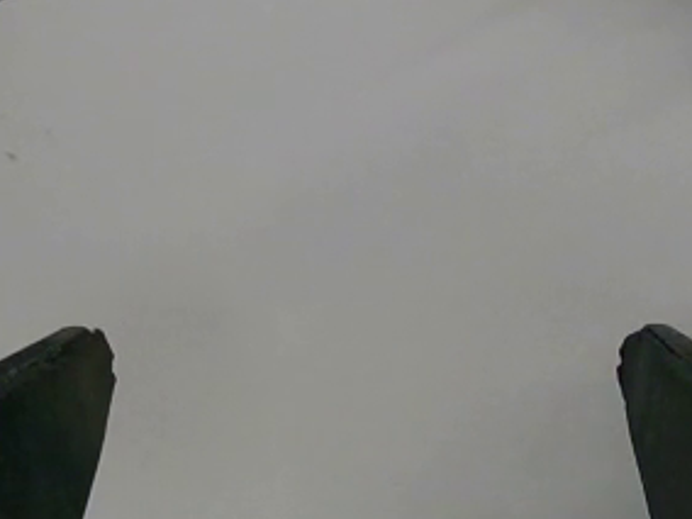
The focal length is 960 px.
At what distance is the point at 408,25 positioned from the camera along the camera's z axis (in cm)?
39.8

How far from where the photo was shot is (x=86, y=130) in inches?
16.98

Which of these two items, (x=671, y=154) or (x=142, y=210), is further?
(x=142, y=210)

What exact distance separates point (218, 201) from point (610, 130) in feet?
0.495

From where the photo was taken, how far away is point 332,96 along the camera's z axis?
388 mm

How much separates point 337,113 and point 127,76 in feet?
0.392

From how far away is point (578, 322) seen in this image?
287mm

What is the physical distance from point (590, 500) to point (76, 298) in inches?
8.25

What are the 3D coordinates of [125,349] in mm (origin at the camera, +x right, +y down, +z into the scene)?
(-78, 32, 345)

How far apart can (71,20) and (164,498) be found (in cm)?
28.5

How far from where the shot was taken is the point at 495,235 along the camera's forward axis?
317 mm

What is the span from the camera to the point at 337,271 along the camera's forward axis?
333 millimetres

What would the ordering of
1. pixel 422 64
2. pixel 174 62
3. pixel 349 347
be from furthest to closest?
pixel 174 62, pixel 422 64, pixel 349 347

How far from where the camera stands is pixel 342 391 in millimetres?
303

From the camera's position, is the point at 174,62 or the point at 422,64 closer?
the point at 422,64

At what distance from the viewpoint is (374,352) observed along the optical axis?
0.307 meters

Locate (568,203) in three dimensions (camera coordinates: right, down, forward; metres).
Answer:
(0.075, -0.019, 0.315)

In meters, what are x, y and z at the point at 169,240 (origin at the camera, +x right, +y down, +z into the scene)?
(-0.067, -0.008, 0.371)

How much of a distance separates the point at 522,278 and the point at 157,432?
5.11 inches

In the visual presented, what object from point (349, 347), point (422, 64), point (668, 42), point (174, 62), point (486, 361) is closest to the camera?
point (486, 361)

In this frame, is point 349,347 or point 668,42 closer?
point 349,347

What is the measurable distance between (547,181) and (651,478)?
199 millimetres

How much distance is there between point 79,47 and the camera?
1.560ft
